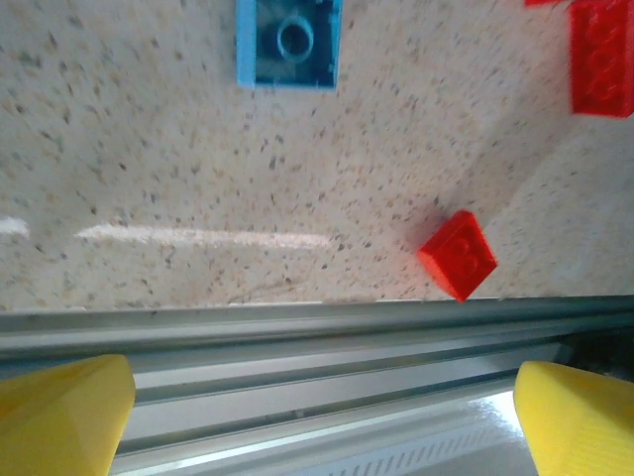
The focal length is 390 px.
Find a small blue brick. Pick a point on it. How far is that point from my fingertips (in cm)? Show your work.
Where the fingertips would meet: pixel (322, 379), depth: about 9.3 cm
Small blue brick: pixel (287, 37), depth: about 12.8 cm
Ahead = object depth - fingertip depth = 12.8 - 9.3 = 3.5 cm
Right of the fingertips: about -1.1 cm
Down from the fingertips: about -10.1 cm
Straight-line distance = sqrt(ahead^2 + right^2 + down^2) = sqrt(3.5^2 + (-1.1)^2 + (-10.1)^2) = 10.7 cm
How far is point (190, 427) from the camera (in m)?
0.20
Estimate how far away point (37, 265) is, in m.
0.14
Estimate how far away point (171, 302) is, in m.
0.17
